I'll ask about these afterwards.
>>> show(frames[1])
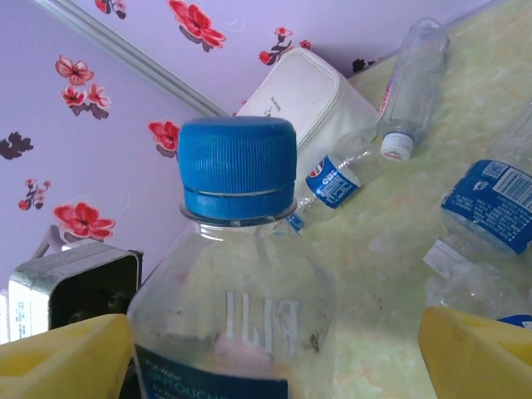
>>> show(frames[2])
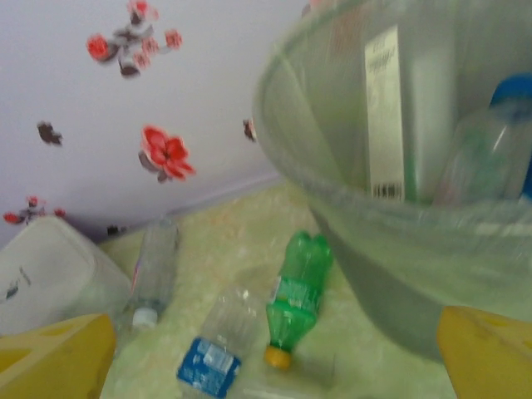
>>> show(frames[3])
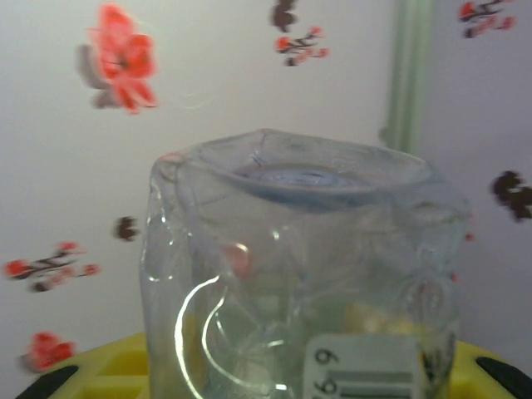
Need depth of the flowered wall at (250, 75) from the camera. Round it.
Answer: Maybe 43 centimetres.
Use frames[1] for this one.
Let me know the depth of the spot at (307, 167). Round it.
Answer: Close to 44 centimetres.
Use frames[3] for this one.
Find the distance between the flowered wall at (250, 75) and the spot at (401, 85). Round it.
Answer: It comes to 22 centimetres.
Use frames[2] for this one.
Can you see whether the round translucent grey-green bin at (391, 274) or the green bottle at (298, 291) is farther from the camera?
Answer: The green bottle is more distant.
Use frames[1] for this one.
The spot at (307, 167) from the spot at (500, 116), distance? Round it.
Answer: About 22 centimetres apart.
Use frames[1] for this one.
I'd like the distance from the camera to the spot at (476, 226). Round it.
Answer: The camera is 22 centimetres from the spot at (476, 226).
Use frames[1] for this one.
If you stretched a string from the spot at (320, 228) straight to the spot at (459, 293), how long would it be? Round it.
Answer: roughly 23 centimetres
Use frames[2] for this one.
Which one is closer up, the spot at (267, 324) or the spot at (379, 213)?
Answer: The spot at (379, 213), it seems.
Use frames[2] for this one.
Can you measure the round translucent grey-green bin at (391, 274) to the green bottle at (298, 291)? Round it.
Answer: Around 20 centimetres.
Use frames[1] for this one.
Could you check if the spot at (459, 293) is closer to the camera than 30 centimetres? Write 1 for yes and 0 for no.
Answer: 1
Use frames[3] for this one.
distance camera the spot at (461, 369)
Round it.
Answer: Roughly 6 centimetres from the viewpoint.
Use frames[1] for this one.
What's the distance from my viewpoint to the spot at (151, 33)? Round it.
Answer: Roughly 67 centimetres from the viewpoint.
